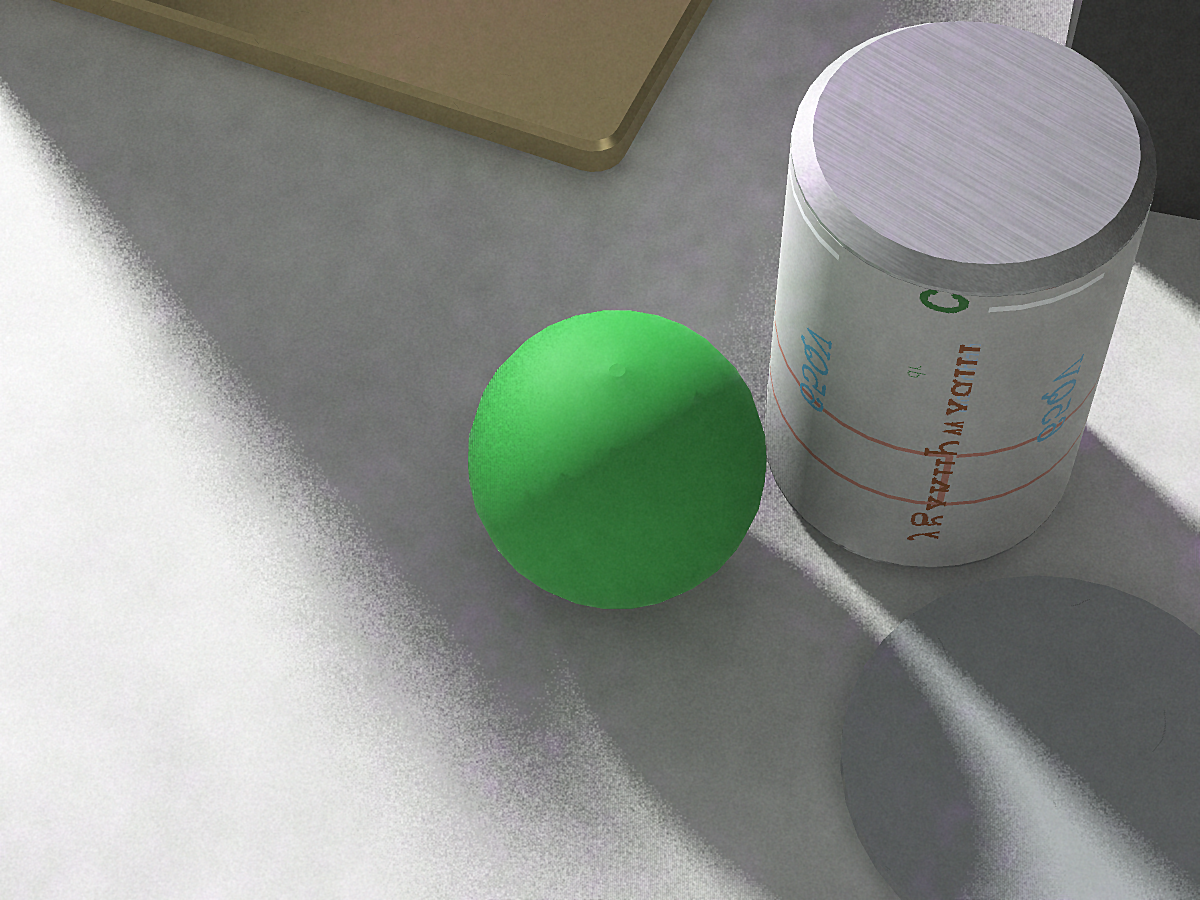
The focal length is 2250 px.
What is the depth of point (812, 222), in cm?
45.1
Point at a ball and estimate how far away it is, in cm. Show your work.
Location: (617, 459)
Endpoints: (468, 460), (766, 460)
Apparent size = 766 - 468 = 298 px
True size ≈ 6.5 cm
Depth = focal length * true size / apparent size = 2250 * 6.5 / 298 = 49.1 cm
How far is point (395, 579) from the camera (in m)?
0.52
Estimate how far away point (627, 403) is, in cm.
47.1
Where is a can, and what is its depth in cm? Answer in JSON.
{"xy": [949, 287], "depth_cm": 43.7}
